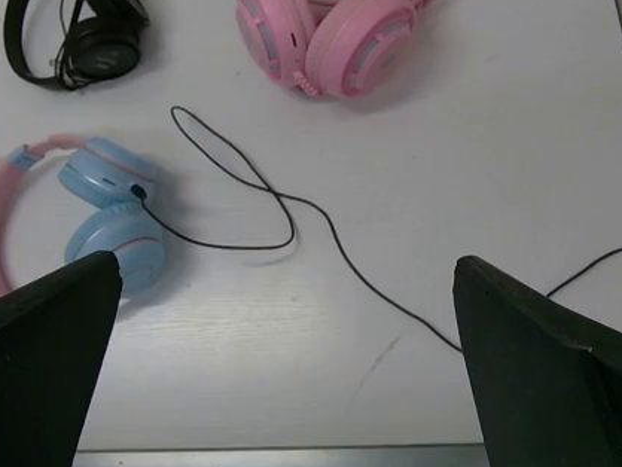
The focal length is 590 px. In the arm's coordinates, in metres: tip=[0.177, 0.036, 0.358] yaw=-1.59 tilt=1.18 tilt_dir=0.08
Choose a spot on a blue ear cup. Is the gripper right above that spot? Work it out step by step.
Blue ear cup: at (122, 229)
Spot straight below the gripper: (402, 337)
Offset right in the image ≈ -0.215 m
Offset up in the image ≈ 0.084 m
Image right, in the arm's axes = (cos(yaw), sin(yaw)) = (cos(-1.59), sin(-1.59)) = (-0.019, -1.000)
Image up, in the arm's axes = (-sin(yaw), cos(yaw)) = (1.000, -0.019)
Move = offset right × image right + offset up × image up = -0.215 × (-0.019, -1.000) + 0.084 × (1.000, -0.019) = (0.088, 0.213) m
Target = tip + move = (0.177, 0.036) + (0.088, 0.213) = (0.265, 0.249) m
Length of the move = √(0.088² + 0.213²) = 0.230 m
Lined up (within 0.02 m)? 0.230 ≥ 0.02, so no
